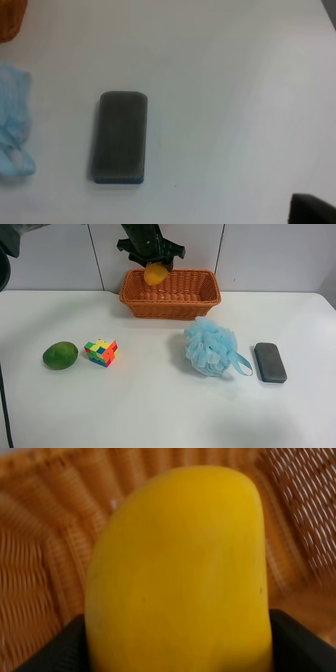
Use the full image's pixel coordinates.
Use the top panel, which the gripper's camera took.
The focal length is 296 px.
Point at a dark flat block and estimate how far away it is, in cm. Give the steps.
Location: (120, 136)
Edge pixels: (116, 183), (120, 91)
Apparent span = √((120 - 116)² + (183 - 91)²) = 92 px
Real span ≈ 10.2 cm
Distance from the camera = focal length · real span / apparent span = 296 · 10.2 / 92 = 32.8 cm
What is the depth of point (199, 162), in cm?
31.5
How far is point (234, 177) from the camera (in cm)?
30.9
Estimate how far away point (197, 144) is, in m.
0.322
